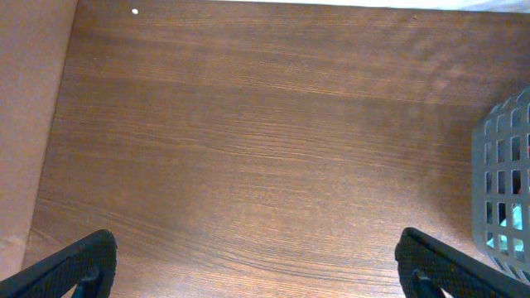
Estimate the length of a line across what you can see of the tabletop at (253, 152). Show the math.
Actual span ~ 65.8 cm
Edges: (48, 144), (469, 162)
Span in the image = sqrt((469 - 48)**2 + (162 - 144)**2) = 421 px
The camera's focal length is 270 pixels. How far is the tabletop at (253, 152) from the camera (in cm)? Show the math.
Distance = focal length * actual span / span in the image = 270 * 65.8 / 421 = 42.2 cm
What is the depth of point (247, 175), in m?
0.407
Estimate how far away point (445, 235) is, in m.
0.368
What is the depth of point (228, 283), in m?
0.388
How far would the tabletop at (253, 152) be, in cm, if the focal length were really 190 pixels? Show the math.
Distance = focal length * actual span / span in the image = 190 * 65.8 / 421 = 29.7 cm
